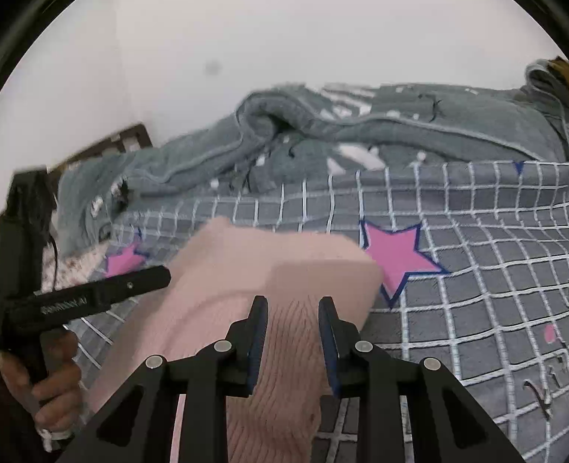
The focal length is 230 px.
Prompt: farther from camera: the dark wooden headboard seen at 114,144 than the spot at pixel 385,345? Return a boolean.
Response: true

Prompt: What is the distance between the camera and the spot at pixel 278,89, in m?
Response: approximately 0.366 m

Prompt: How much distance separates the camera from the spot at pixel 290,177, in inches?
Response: approximately 14.5 in

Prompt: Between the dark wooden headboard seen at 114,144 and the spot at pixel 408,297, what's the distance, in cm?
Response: approximately 121.4 cm

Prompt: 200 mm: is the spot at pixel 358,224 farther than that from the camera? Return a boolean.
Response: true

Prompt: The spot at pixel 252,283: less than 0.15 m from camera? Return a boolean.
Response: false

